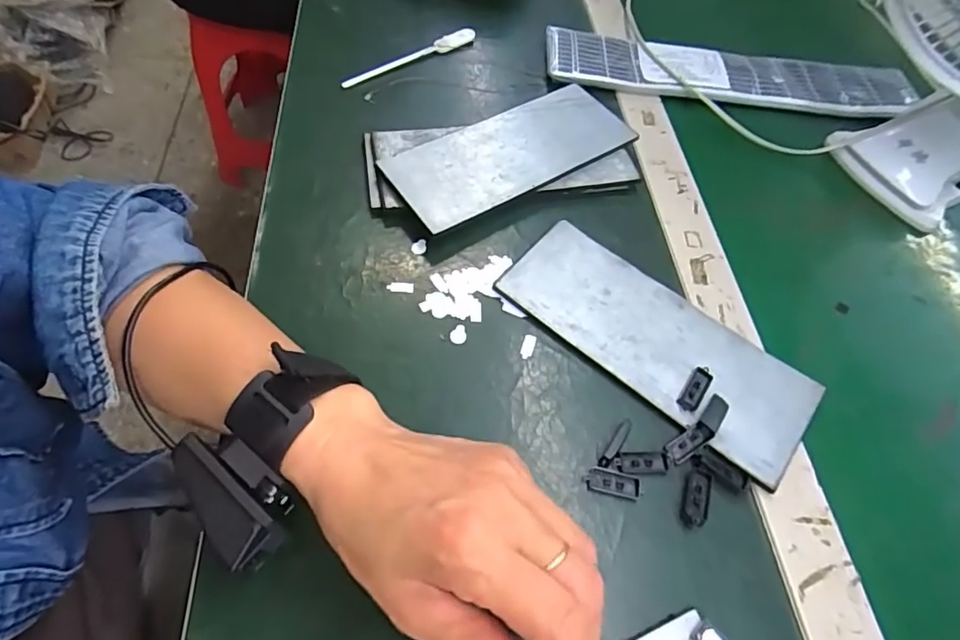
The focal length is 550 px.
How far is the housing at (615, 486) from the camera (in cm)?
31.0
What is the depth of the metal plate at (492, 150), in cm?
43.7
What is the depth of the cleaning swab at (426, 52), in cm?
52.0
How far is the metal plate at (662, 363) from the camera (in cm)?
36.2
